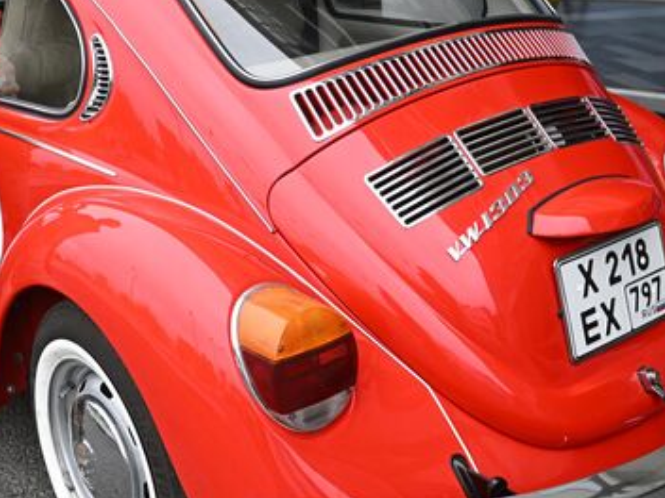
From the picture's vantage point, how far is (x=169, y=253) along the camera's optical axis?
6.84 ft

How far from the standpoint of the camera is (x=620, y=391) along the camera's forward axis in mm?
2223

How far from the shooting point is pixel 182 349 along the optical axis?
2.00 metres

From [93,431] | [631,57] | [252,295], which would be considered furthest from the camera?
[631,57]

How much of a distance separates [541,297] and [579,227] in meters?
0.17

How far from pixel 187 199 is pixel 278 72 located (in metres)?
0.38

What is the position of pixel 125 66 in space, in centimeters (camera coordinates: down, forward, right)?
(-46, 234, -52)

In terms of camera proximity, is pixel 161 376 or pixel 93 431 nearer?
pixel 161 376

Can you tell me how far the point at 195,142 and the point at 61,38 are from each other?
0.64 meters

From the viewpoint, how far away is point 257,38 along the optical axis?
2.37m

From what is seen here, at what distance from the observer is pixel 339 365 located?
1950 millimetres

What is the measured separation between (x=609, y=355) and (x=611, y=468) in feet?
0.82

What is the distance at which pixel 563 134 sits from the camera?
8.07 feet

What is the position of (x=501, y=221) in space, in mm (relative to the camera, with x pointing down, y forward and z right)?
(-63, 2171, 361)

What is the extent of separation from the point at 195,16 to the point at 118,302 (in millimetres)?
743

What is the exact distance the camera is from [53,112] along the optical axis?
99.8 inches

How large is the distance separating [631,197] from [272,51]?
90cm

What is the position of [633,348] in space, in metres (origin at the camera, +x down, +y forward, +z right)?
(0.22, 2.30, 0.66)

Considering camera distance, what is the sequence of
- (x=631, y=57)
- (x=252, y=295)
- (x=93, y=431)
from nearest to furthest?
(x=252, y=295) → (x=93, y=431) → (x=631, y=57)

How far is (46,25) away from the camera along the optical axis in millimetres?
2597

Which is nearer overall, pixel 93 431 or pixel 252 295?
pixel 252 295

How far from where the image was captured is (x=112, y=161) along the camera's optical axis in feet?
7.74

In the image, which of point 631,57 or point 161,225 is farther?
point 631,57
